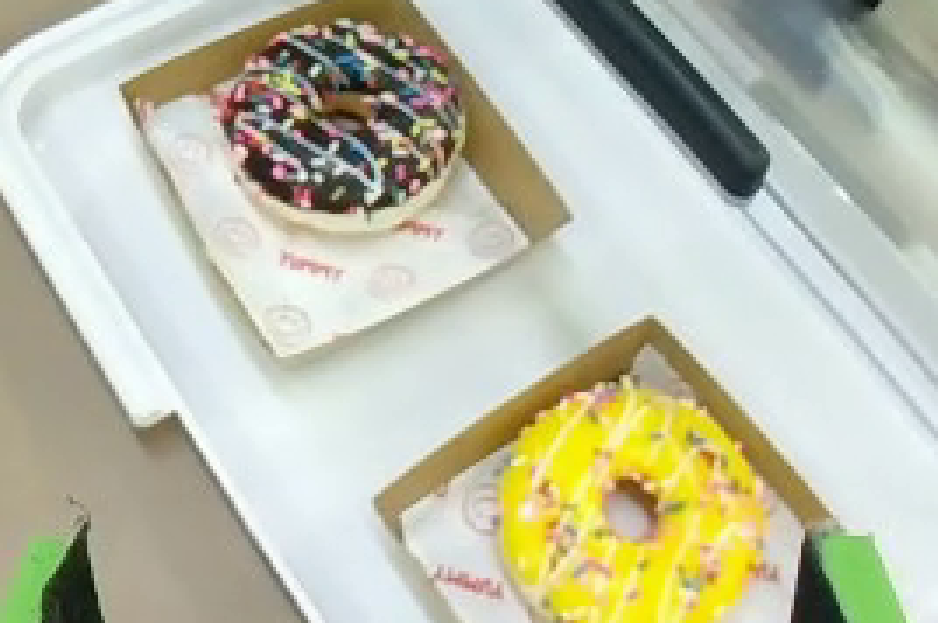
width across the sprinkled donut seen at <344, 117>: 0.095 m.
